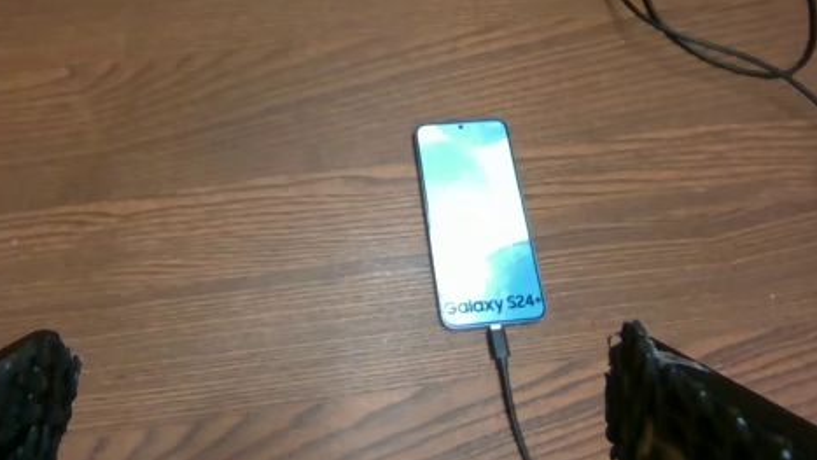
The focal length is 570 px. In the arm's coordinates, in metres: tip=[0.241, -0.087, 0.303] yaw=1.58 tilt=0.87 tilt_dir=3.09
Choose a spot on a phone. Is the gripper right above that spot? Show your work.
Phone: pixel (478, 230)
Spot straight below the gripper: (310, 395)
Gap right in the picture ≈ 0.120 m
Gap up in the picture ≈ 0.115 m
Picture right, in the arm's axes = (cos(yaw), sin(yaw)) = (cos(1.58), sin(1.58)) = (-0.009, 1.000)
Picture up, in the arm's axes = (-sin(yaw), cos(yaw)) = (-1.000, -0.009)
Move = gap right * picture right + gap up * picture up = 0.120 * (-0.009, 1.000) + 0.115 * (-1.000, -0.009) = (-0.116, 0.119) m
New position = tip + move = (0.241, -0.087) + (-0.116, 0.119) = (0.125, 0.032) m
Length of the move = sqrt((-0.116)^2 + 0.119^2) = 0.166 m
Lined up (within 0.02 m)? 0.166 >= 0.02, so no
